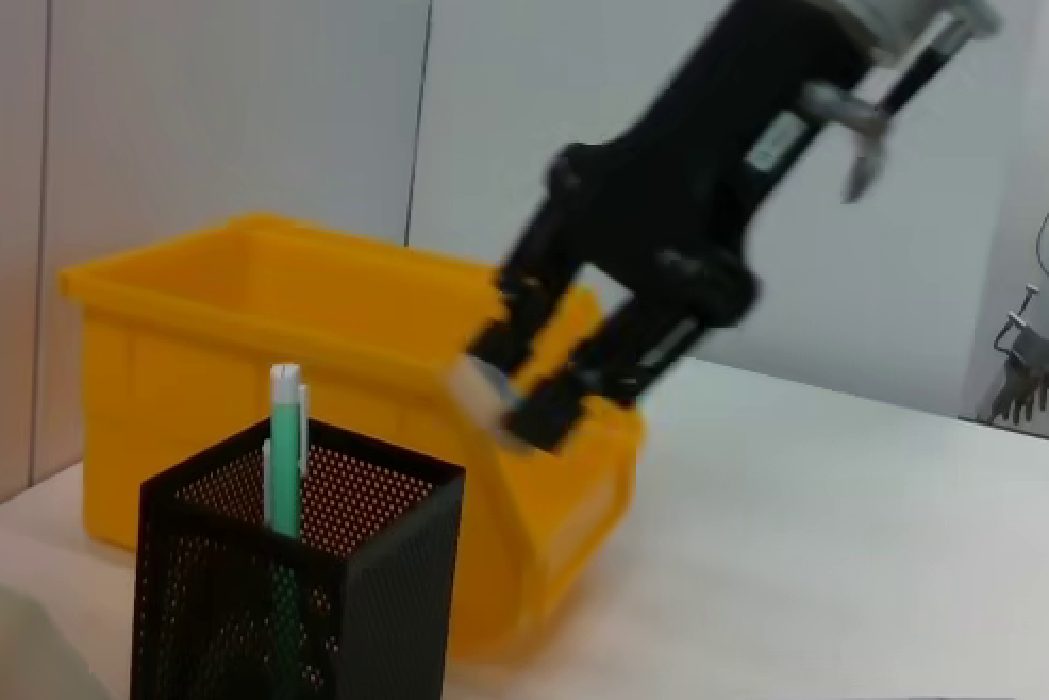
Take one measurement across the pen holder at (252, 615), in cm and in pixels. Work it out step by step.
Actual size: about 9.6 cm
Opposite edges: (138, 558), (453, 570)
Size in the image = sqrt((453 - 138)^2 + (570 - 558)^2) = 315 px
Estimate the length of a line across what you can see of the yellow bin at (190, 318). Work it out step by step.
Actual size: about 24.2 cm
Opposite edges: (83, 335), (624, 510)
Size in the image = sqrt((624 - 83)^2 + (510 - 335)^2) = 569 px
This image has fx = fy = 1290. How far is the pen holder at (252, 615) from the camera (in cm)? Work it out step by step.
Distance from the camera = focal length * actual size / size in the image = 1290 * 9.6 / 315 = 39.3 cm
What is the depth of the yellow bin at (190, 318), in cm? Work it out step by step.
Distance from the camera = focal length * actual size / size in the image = 1290 * 24.2 / 569 = 54.9 cm
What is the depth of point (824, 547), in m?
0.629
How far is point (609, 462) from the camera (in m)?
0.553
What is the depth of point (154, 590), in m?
0.379
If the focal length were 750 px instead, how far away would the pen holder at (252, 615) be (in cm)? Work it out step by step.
Distance from the camera = focal length * actual size / size in the image = 750 * 9.6 / 315 = 22.9 cm
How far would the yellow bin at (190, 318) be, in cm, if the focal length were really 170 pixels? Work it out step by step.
Distance from the camera = focal length * actual size / size in the image = 170 * 24.2 / 569 = 7.2 cm
